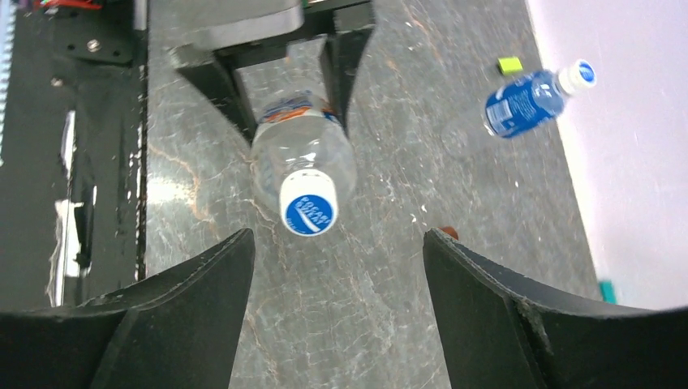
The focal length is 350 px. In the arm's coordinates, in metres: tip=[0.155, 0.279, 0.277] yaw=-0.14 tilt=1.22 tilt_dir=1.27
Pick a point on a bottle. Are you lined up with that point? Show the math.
Bottle: at (302, 151)
Spot straight below the gripper: (245, 276)
Error right in the image ≈ -0.004 m
Error up in the image ≈ 0.056 m
Image right, in the arm's axes = (cos(yaw), sin(yaw)) = (cos(-0.14), sin(-0.14)) = (0.990, -0.140)
Image up, in the arm's axes = (-sin(yaw), cos(yaw)) = (0.140, 0.990)
Move = error right × image right + error up × image up = -0.004 × (0.990, -0.140) + 0.056 × (0.140, 0.990) = (0.004, 0.056) m
Goal = tip + move = (0.155, 0.279) + (0.004, 0.056) = (0.159, 0.335) m
Length of the move = √(0.004² + 0.056²) = 0.056 m
Lined up (within 0.02 m)? 0.056 ≥ 0.02, so no
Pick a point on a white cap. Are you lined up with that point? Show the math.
White cap: at (309, 208)
Spot straight below the gripper: (245, 276)
Error right in the image ≈ -0.004 m
Error up in the image ≈ 0.018 m
Image right, in the arm's axes = (cos(yaw), sin(yaw)) = (cos(-0.14), sin(-0.14)) = (0.990, -0.140)
Image up, in the arm's axes = (-sin(yaw), cos(yaw)) = (0.140, 0.990)
Move = error right × image right + error up × image up = -0.004 × (0.990, -0.140) + 0.018 × (0.140, 0.990) = (-0.001, 0.018) m
Goal = tip + move = (0.155, 0.279) + (-0.001, 0.018) = (0.154, 0.297) m
Length of the move = √((-0.001)² + 0.018²) = 0.018 m
Lined up (within 0.02 m)? 0.018 < 0.02, so yes
